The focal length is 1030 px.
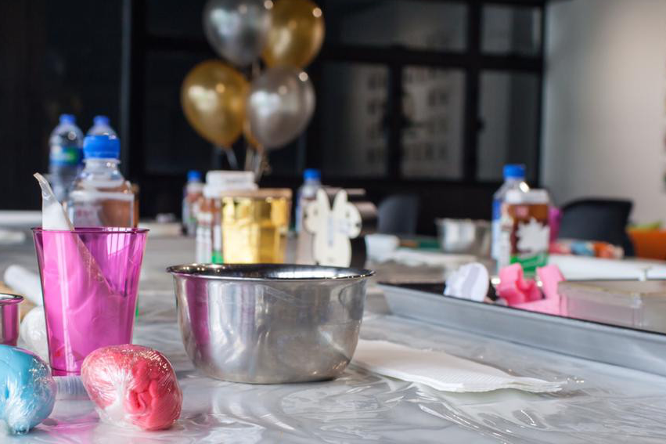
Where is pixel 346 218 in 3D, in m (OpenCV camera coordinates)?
(0.02, 0.00, 1.49)

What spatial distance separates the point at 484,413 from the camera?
72 centimetres

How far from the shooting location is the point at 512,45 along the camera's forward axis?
7771mm

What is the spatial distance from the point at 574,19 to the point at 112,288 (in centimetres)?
715

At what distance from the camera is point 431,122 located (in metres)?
7.48

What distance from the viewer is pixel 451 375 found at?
2.59ft

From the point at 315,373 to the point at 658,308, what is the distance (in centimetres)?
32

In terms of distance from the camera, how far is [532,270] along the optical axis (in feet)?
3.98

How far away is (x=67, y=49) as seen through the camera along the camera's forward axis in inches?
251

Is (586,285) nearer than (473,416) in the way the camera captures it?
No

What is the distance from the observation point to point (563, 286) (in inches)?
39.9

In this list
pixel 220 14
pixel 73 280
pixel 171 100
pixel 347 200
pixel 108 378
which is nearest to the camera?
pixel 108 378

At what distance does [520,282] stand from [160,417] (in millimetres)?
583

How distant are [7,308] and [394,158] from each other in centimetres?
662

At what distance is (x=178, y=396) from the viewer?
636mm

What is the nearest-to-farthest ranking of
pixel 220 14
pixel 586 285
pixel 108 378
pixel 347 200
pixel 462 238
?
pixel 108 378, pixel 586 285, pixel 347 200, pixel 462 238, pixel 220 14

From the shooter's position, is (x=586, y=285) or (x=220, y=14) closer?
(x=586, y=285)

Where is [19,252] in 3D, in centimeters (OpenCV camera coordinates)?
(-68, 6, 217)

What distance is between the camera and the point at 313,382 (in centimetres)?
80

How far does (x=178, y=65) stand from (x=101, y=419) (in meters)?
6.13

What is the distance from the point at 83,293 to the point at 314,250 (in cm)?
87

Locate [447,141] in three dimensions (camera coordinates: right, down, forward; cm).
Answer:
(81, -57, 752)

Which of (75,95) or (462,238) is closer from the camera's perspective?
(462,238)
